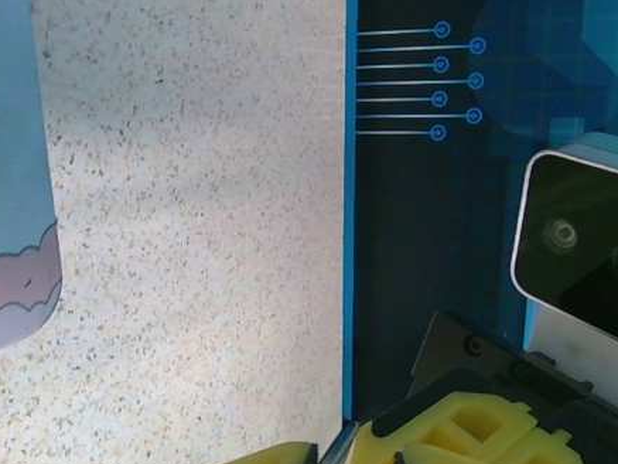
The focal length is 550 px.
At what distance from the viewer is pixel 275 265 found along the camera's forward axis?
449mm

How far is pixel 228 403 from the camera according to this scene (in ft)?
1.269

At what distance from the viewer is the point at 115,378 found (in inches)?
10.99

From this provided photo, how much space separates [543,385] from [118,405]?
0.217 metres

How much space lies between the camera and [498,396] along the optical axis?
0.131m

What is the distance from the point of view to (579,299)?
13.3 cm

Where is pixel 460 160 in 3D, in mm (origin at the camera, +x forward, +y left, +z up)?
(622, -172, 81)

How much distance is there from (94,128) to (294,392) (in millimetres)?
320

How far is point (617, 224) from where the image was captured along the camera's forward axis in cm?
12.0

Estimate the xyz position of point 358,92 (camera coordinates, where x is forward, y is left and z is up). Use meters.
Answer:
(0.657, -0.059, 0.163)

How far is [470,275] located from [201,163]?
15.48 inches

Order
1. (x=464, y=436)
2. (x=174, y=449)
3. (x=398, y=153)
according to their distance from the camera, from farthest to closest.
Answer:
(x=398, y=153)
(x=174, y=449)
(x=464, y=436)

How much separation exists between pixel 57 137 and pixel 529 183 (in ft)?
0.643

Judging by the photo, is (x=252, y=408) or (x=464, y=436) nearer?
(x=464, y=436)

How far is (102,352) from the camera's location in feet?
0.891

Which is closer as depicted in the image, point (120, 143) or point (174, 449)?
point (120, 143)

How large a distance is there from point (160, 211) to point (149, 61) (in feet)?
0.256

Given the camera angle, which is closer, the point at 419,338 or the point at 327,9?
the point at 327,9

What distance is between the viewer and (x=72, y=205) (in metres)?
0.251

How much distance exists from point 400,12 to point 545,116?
0.199 meters

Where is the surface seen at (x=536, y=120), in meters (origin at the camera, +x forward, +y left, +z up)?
(0.586, -0.246, 0.120)

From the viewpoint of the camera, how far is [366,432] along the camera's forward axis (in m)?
0.120

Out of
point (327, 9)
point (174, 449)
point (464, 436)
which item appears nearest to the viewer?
point (464, 436)
